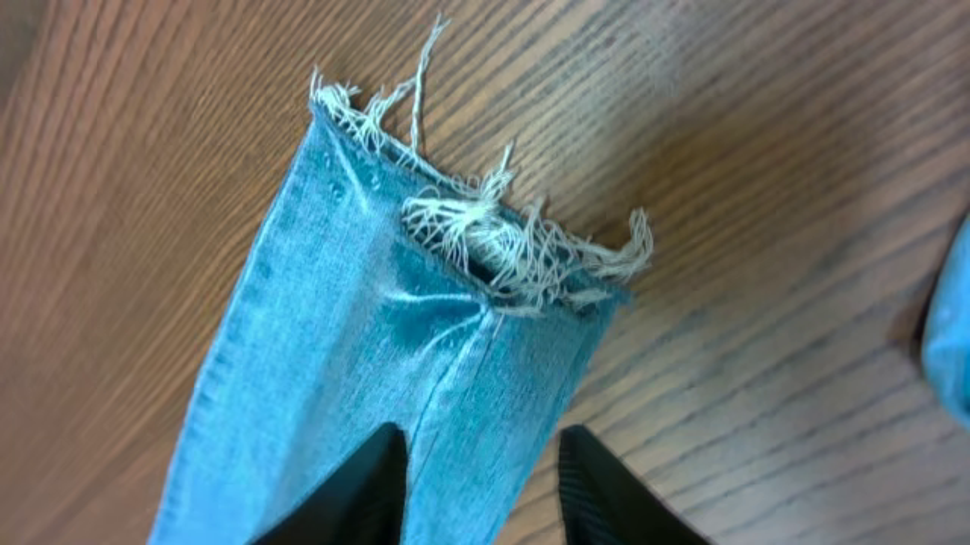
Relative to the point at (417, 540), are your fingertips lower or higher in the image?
higher

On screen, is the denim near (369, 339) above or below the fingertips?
above

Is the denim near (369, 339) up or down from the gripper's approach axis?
down

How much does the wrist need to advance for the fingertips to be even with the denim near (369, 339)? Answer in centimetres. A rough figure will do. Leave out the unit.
10

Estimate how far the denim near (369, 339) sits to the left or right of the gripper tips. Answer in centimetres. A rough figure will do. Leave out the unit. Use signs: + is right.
-5

